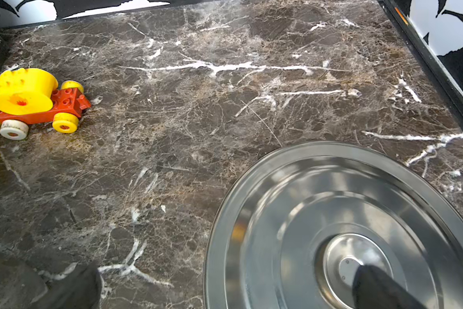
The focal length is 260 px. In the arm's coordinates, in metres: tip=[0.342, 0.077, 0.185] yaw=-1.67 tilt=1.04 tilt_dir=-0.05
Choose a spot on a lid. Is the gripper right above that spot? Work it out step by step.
Lid: at (327, 208)
Where the gripper would land: (238, 294)
Error right in the picture ≈ 0.090 m
Error up in the picture ≈ 0.069 m
Picture right, in the arm's axes = (cos(yaw), sin(yaw)) = (cos(-1.67), sin(-1.67)) = (-0.099, -0.995)
Picture up, in the arm's axes = (-sin(yaw), cos(yaw)) = (0.995, -0.099)
Move = error right × picture right + error up × picture up = 0.090 × (-0.099, -0.995) + 0.069 × (0.995, -0.099) = (0.060, -0.096) m
Goal = tip + move = (0.342, 0.077) + (0.060, -0.096) = (0.402, -0.019) m
Length of the move = √(0.060² + (-0.096)²) = 0.113 m
Lined up (within 0.02 m)? 0.113 ≥ 0.02, so no
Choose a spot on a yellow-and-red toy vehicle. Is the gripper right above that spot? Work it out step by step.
Yellow-and-red toy vehicle: at (27, 98)
Where the gripper would land: (238, 294)
Error right in the picture ≈ -0.233 m
Error up in the picture ≈ 0.175 m
Picture right, in the arm's axes = (cos(yaw), sin(yaw)) = (cos(-1.67), sin(-1.67)) = (-0.099, -0.995)
Picture up, in the arm's axes = (-sin(yaw), cos(yaw)) = (0.995, -0.099)
Move = error right × picture right + error up × picture up = -0.233 × (-0.099, -0.995) + 0.175 × (0.995, -0.099) = (0.197, 0.215) m
Goal = tip + move = (0.342, 0.077) + (0.197, 0.215) = (0.539, 0.292) m
Length of the move = √(0.197² + 0.215²) = 0.292 m
Lined up (within 0.02 m)? 0.292 ≥ 0.02, so no
